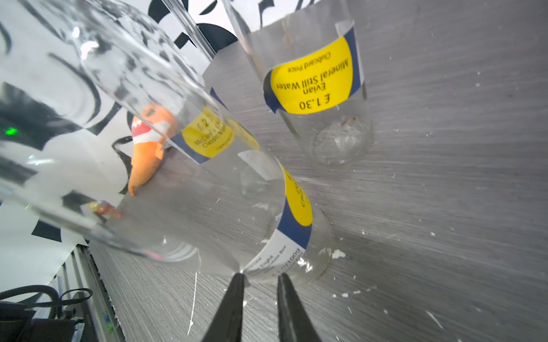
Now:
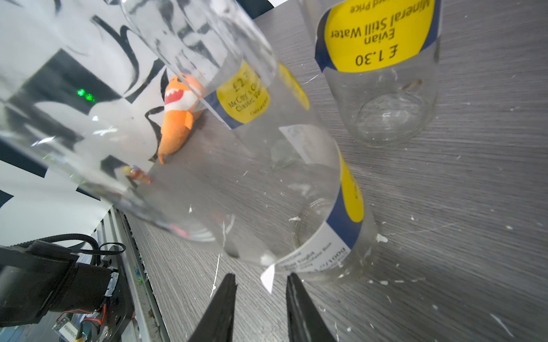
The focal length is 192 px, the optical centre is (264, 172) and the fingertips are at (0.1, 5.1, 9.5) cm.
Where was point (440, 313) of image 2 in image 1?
[390, 317]
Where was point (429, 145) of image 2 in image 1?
[371, 166]
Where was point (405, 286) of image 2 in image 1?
[361, 296]
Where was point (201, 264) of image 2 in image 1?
[177, 300]
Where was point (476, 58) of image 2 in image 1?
[399, 92]
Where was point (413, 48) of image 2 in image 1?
[343, 95]
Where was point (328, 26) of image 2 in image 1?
[273, 81]
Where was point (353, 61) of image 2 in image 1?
[297, 106]
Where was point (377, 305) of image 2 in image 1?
[341, 317]
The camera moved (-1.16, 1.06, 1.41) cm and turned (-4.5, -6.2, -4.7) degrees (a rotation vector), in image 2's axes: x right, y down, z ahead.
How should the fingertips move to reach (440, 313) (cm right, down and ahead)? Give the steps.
Same point in image 1: (390, 317)
Lens distortion: small
Corrected for the turn = (390, 317) rotated by (4.5, 6.2, 4.7) degrees = (401, 315)
Shift in x = 401 - 440 = -39 px
Pixels from centre = 401 - 264 = 137 px
Depth = (focal length * move right - pixels from centre * move ahead) / shift = (192 * (-1.16) - 137 * 1.41) / (-39) = (-222.72 - 193.17) / (-39) = -415.89 / (-39) = 10.7 cm
Right of the camera ≈ 9.9 cm
Down from the camera ≈ 7.4 cm
From the fingertips = (right, down, depth) - fingertips = (9.9, 7.4, 10.7) - (0.1, 5.1, 9.5) = (9.8, 2.3, 1.2) cm
Would closing now pinch that exact spot? no
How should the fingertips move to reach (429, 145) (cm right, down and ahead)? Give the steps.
Same point in image 1: (371, 166)
Lens distortion: small
Corrected for the turn = (371, 166) rotated by (4.5, 6.2, 4.7) degrees = (401, 160)
Shift in x = 401 - 429 = -28 px
Pixels from centre = 401 - 264 = 137 px
Depth = (focal length * move right - pixels from centre * move ahead) / shift = (192 * (-1.16) - 137 * 1.41) / (-28) = (-222.72 - 193.17) / (-28) = -415.89 / (-28) = 14.9 cm
Right of the camera = (x - centre x) * depth / focal length = (429 - 264) * 14.9 / 192 = 12.8 cm
Down from the camera = (y - centre y) * depth / focal length = (145 - 172) * 14.9 / 192 = -2.1 cm
From the fingertips = (right, down, depth) - fingertips = (12.8, -2.1, 14.9) - (0.1, 5.1, 9.5) = (12.7, -7.2, 5.4) cm
Would closing now pinch that exact spot? no
